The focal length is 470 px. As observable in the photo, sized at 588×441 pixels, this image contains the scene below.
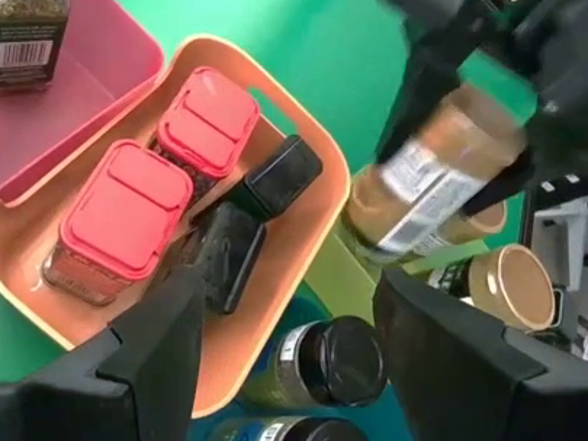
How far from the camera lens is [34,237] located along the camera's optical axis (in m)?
0.262

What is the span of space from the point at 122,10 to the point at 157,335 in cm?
26.5

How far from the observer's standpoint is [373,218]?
30.0 cm

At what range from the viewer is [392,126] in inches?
10.37

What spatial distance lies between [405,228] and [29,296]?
22.5cm

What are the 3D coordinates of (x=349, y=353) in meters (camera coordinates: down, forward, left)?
(0.065, 0.236, -0.026)

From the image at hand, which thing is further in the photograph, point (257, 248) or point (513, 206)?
point (513, 206)

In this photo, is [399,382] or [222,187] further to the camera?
[222,187]

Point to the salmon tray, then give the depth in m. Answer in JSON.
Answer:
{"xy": [320, 227], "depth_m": 0.301}

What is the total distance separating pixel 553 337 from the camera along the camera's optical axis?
1.540ft

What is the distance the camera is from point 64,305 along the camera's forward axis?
264 millimetres

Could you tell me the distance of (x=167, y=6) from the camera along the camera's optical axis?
15.11 inches

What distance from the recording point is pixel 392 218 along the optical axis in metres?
0.292

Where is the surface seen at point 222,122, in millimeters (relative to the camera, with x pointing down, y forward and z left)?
(-56, 267, 41)

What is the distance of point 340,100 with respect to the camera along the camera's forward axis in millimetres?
469

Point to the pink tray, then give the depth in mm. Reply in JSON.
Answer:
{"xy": [67, 76], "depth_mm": 308}

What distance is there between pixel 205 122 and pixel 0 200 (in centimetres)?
11.3

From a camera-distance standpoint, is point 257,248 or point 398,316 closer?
point 398,316

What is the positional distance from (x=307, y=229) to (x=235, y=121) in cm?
8.5
